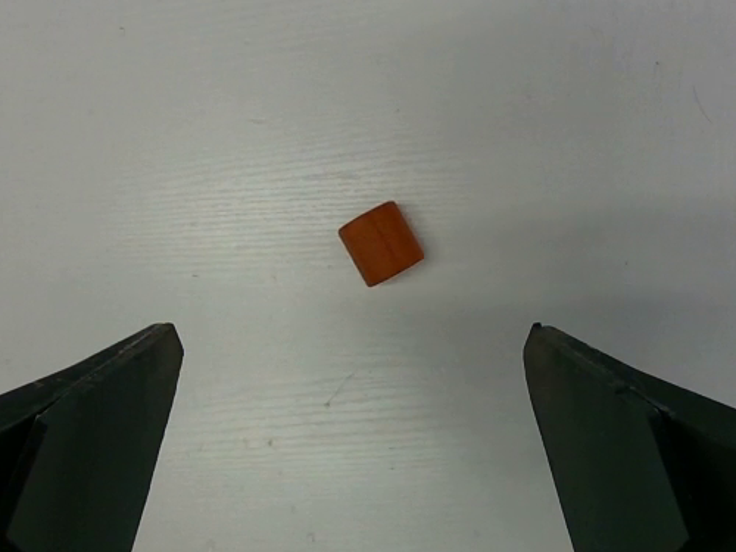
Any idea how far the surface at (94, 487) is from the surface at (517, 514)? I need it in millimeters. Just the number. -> 221
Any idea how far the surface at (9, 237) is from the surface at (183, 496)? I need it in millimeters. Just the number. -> 162
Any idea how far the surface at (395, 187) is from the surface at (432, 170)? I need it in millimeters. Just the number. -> 19
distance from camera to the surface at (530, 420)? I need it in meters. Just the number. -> 0.271
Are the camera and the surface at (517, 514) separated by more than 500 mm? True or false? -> False.
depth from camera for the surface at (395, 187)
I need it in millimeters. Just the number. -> 270
